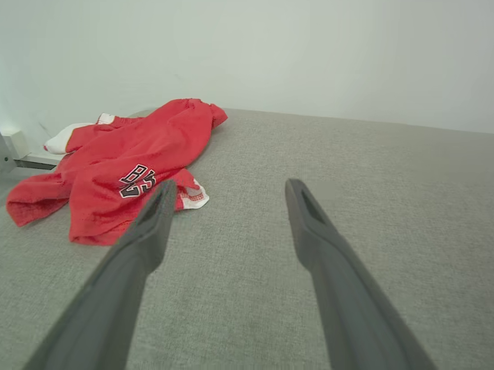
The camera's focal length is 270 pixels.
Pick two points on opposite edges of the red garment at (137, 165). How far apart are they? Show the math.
Real size ≈ 23.0 cm
Endpoints: (15, 222), (210, 133)
Apparent size = √((210 - 15)² + (222 - 133)²) = 214 px
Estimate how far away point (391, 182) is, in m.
0.287
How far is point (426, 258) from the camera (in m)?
0.212
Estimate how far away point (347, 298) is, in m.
0.065
